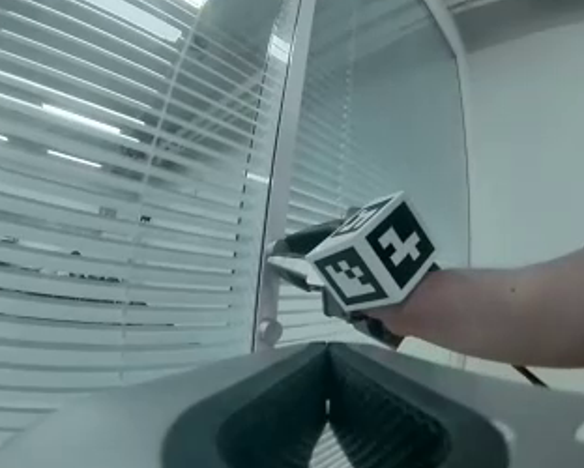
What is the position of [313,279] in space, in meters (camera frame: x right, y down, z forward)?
(0.022, 0.049, 0.299)

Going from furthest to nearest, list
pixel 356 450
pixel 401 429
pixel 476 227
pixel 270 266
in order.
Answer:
pixel 476 227 > pixel 270 266 > pixel 356 450 > pixel 401 429

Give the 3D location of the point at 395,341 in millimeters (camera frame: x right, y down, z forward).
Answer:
(106, 115, 277)

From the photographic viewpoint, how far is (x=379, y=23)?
611 millimetres

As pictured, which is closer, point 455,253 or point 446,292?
point 446,292

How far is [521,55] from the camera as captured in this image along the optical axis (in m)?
0.88

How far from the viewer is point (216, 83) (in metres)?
0.35

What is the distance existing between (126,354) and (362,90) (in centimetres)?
60.8

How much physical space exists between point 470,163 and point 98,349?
1.23 meters

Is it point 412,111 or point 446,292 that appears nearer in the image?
point 446,292

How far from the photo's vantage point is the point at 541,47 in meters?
0.81

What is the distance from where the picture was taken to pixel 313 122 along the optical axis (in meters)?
0.45

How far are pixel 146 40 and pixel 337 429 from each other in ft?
1.35

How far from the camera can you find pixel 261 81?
38.2 centimetres

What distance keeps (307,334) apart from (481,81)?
132.6cm

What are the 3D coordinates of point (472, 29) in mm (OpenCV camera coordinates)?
(914, -1063, 1057)

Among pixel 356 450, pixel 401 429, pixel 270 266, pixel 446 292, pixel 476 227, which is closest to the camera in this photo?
pixel 401 429

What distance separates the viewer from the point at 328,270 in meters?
0.23

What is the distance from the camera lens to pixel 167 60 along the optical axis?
304 millimetres

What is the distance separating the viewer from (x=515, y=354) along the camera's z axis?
178 millimetres

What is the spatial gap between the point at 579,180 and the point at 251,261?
115.6 cm

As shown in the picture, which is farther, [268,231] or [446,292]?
[268,231]

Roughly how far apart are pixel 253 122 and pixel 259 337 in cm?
29.2
